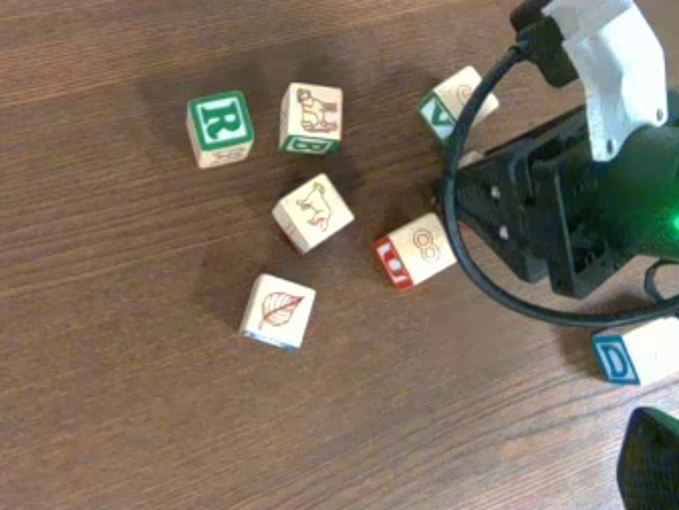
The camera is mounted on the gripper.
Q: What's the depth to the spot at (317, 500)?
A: That's 354 mm.
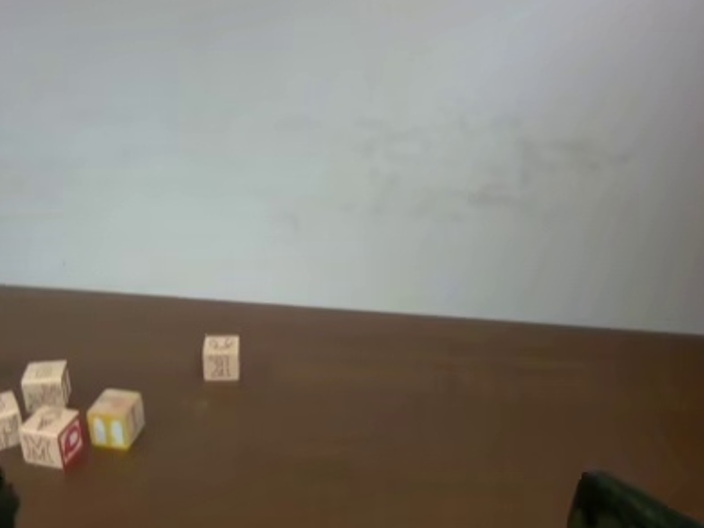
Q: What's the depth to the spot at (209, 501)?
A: That's 372 mm.
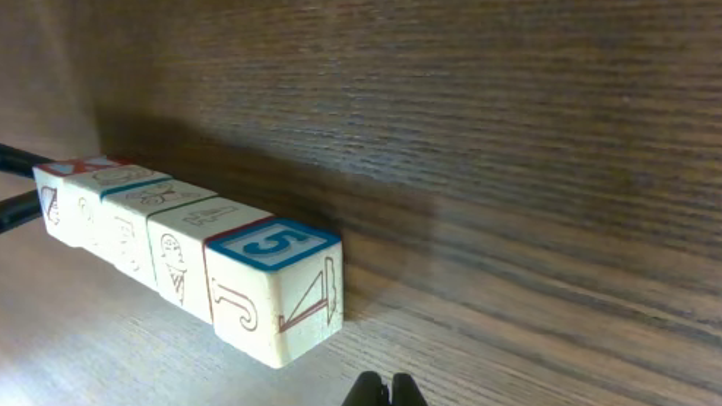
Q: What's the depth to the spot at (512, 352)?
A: That's 117 mm.
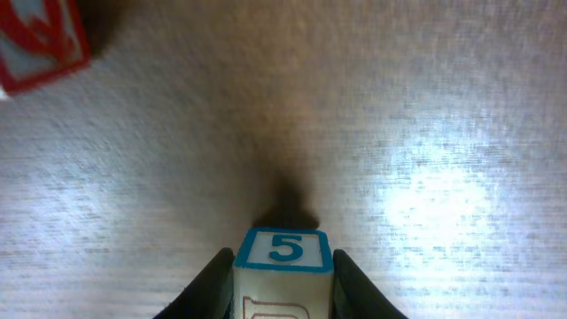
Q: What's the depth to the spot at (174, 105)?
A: That's 86 mm.
